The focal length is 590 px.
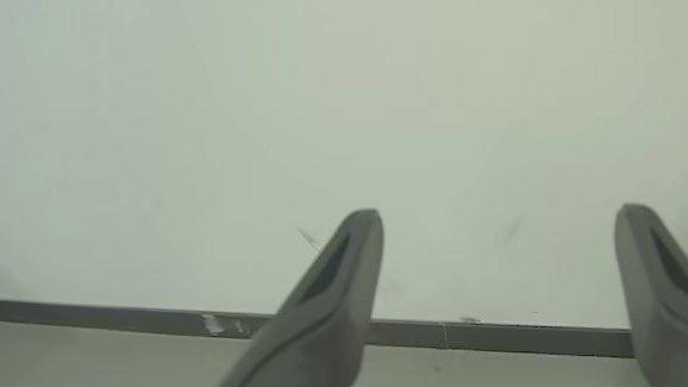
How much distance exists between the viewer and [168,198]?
31.83 inches

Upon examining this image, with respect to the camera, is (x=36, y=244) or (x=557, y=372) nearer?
(x=557, y=372)

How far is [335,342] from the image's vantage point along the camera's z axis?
0.085 meters

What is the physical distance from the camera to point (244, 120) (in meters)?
0.700

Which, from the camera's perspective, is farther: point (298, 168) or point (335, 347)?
point (298, 168)

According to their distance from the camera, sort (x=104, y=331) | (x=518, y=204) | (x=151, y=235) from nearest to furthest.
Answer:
(x=518, y=204), (x=151, y=235), (x=104, y=331)

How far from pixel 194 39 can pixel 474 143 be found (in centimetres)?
31.3

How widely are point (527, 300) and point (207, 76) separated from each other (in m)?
0.440

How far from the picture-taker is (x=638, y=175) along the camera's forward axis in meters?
0.543

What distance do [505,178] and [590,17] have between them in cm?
18.5

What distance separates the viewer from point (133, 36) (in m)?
0.698

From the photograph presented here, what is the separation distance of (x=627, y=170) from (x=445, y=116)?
19.0 cm

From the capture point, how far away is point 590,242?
604 millimetres

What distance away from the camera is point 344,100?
2.081 ft

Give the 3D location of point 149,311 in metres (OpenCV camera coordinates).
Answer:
(-0.282, 0.176, 0.948)

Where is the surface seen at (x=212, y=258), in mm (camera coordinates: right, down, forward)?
(-170, 88, 840)

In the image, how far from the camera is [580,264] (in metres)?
0.624

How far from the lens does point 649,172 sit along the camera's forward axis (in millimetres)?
537

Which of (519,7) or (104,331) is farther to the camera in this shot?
(104,331)

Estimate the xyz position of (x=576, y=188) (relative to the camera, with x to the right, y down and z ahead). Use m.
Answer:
(0.237, -0.005, 0.579)

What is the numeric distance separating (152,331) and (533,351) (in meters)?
0.575

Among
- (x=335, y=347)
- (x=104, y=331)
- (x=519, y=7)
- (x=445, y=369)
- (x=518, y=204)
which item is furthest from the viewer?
(x=104, y=331)

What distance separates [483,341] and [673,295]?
27.21 inches
